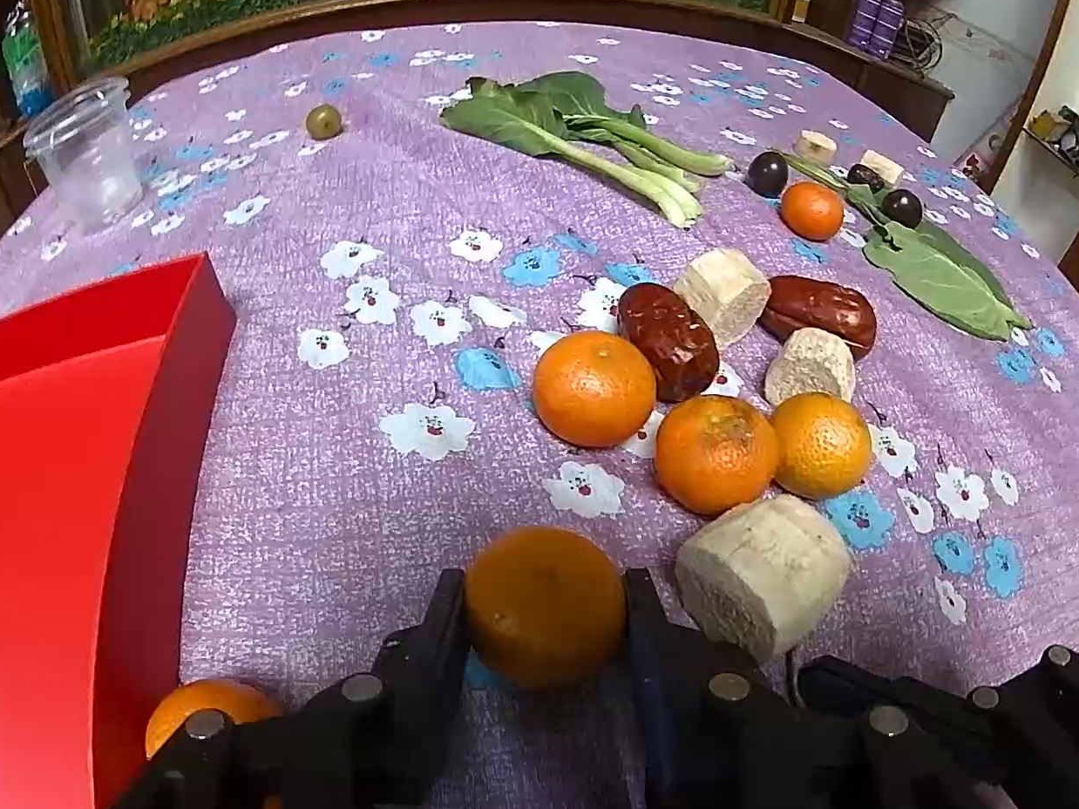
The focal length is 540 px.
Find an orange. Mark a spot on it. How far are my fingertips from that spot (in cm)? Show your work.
Where the fingertips would meet: pixel (544, 584), depth ≈ 13.1 cm
Orange: pixel (545, 594), depth ≈ 10.2 cm
Forward = object depth − fingertip depth = 10.2 − 13.1 = -2.9 cm
Right of the fingertips ≈ 0.0 cm
Down from the fingertips ≈ -0.5 cm
Distance = √(forward² + right² + down²) = √((-2.9)² + 0.0² + (-0.5)²) = 2.9 cm
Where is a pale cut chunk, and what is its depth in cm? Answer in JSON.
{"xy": [763, 571], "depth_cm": 10.5}
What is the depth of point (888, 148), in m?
0.372
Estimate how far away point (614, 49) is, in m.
0.429
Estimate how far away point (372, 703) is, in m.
0.074
